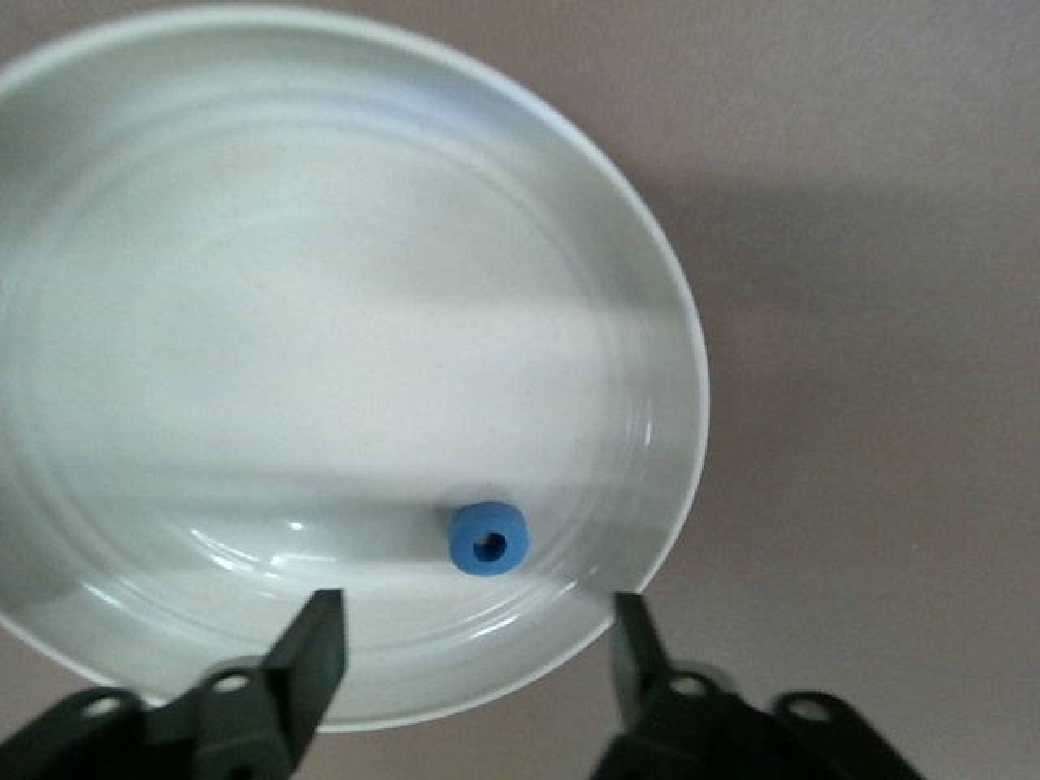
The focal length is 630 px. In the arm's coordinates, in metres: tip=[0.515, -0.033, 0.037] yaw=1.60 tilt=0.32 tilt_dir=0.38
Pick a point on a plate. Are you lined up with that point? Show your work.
Plate: pixel (333, 296)
Where the gripper would land: (476, 551)
Offset right in the picture ≈ -0.033 m
Offset up in the picture ≈ 0.079 m
Picture right, in the arm's axes = (cos(yaw), sin(yaw)) = (cos(1.60), sin(1.60)) = (-0.029, 1.000)
Picture up, in the arm's axes = (-sin(yaw), cos(yaw)) = (-1.000, -0.029)
Move = offset right × picture right + offset up × picture up = -0.033 × (-0.029, 1.000) + 0.079 × (-1.000, -0.029) = (-0.078, -0.035) m
New position = tip + move = (0.515, -0.033) + (-0.078, -0.035) = (0.437, -0.068) m
Length of the move = √((-0.078)² + (-0.035)²) = 0.085 m
Lined up (within 0.02 m)? 0.085 ≥ 0.02, so no
